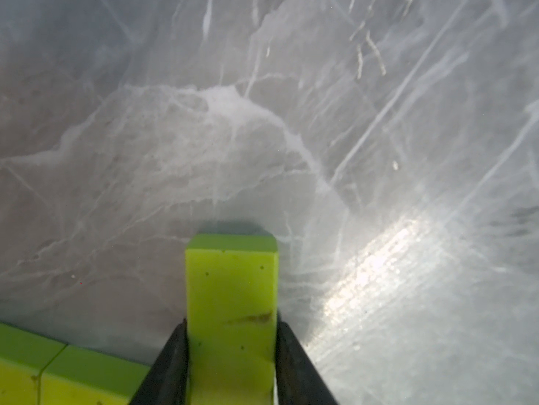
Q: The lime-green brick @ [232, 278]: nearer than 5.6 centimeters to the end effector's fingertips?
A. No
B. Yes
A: B
